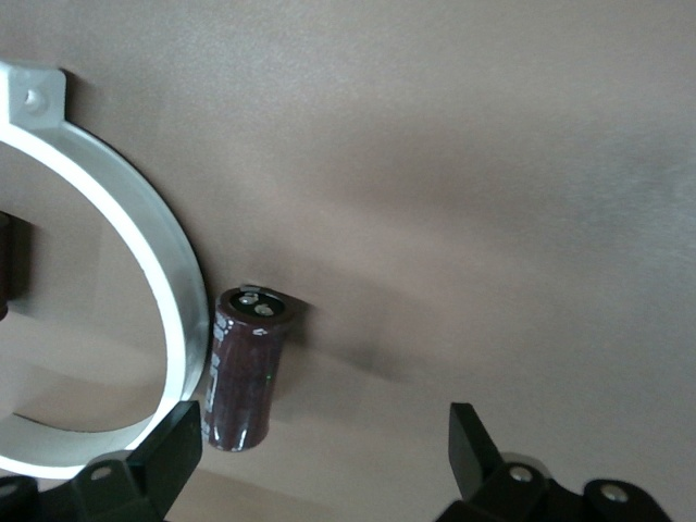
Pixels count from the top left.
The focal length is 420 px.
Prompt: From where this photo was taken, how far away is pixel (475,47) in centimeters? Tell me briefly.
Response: About 13.9 centimetres.

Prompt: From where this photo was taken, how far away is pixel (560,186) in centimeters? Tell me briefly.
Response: About 14.9 centimetres.

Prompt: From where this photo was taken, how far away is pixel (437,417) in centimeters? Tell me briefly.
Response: About 18.6 centimetres.

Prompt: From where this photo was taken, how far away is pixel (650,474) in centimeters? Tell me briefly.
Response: About 18.2 centimetres.

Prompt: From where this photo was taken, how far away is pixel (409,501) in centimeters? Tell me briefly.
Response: About 20.3 centimetres.

